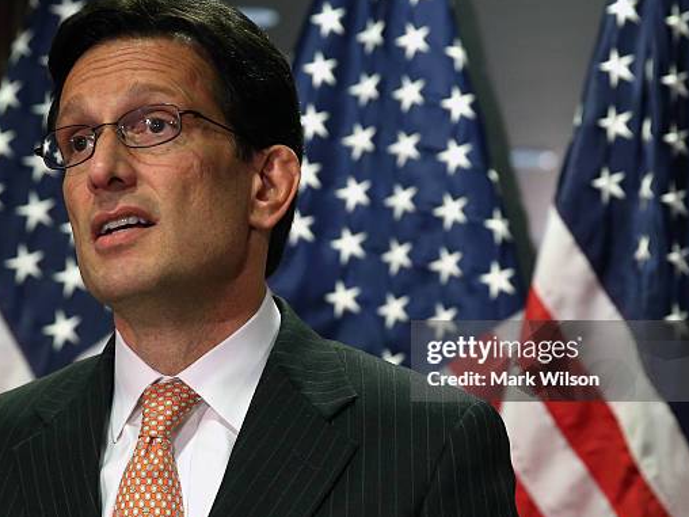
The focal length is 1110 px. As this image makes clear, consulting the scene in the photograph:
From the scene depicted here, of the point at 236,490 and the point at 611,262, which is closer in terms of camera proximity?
the point at 236,490

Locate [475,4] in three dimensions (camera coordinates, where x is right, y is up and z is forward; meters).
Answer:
(0.37, 0.72, 3.16)

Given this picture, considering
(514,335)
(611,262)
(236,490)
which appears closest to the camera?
(236,490)

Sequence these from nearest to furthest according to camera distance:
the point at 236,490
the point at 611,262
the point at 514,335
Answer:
the point at 236,490, the point at 514,335, the point at 611,262

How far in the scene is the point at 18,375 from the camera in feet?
9.94

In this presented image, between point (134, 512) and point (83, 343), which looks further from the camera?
point (83, 343)

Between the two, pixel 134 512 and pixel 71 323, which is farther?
pixel 71 323

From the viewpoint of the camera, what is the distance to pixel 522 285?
2916 millimetres

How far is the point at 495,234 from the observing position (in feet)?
9.47

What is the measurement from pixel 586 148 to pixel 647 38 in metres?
0.32

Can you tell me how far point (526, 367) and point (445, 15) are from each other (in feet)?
4.32

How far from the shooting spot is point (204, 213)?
5.63 feet

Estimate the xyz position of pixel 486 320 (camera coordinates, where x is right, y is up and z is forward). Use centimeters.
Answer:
(36, -16, 283)

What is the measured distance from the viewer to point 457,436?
166cm

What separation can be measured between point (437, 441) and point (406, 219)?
136 centimetres

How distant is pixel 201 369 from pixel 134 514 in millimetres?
249

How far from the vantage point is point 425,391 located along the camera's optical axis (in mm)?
1745

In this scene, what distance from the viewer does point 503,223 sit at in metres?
2.90

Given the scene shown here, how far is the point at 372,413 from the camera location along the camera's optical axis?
1706 mm

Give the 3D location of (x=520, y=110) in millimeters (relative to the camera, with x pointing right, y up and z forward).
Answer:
(491, 413, 3111)

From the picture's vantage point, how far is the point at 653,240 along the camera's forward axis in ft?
8.89

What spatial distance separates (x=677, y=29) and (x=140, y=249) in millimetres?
1748

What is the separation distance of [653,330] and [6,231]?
69.9 inches
